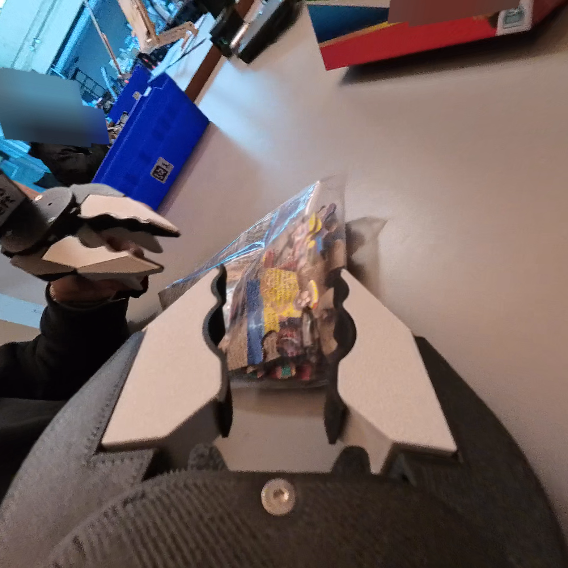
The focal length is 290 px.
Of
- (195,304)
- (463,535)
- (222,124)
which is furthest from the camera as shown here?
(222,124)

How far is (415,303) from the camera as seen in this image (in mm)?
153

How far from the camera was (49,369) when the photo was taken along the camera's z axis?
0.40 metres

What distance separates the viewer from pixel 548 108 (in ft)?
0.49

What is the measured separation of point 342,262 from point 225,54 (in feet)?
2.40

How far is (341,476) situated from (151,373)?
5.3cm

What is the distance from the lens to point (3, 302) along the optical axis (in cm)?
356.7

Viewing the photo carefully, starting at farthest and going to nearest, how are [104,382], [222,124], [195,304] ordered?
[222,124] > [195,304] > [104,382]

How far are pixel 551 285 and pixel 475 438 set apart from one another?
9.3 cm

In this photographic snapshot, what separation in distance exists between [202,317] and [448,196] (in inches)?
5.92

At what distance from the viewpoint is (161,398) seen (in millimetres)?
70

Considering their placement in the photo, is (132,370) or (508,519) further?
(132,370)

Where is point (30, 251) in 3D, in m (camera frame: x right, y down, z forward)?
(-0.206, -0.026, 0.236)

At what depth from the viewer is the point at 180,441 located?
0.204 feet

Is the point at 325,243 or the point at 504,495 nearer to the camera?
the point at 504,495

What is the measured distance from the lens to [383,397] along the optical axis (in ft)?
0.23

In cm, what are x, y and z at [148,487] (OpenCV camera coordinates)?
(-2.4, 3.6, 4.9)

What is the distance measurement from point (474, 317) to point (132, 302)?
476 millimetres

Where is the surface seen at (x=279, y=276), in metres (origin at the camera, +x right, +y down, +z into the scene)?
(-0.003, -0.004, 0.183)

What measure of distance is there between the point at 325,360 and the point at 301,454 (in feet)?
0.18

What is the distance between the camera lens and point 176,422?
0.210 feet

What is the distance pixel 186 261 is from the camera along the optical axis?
384mm
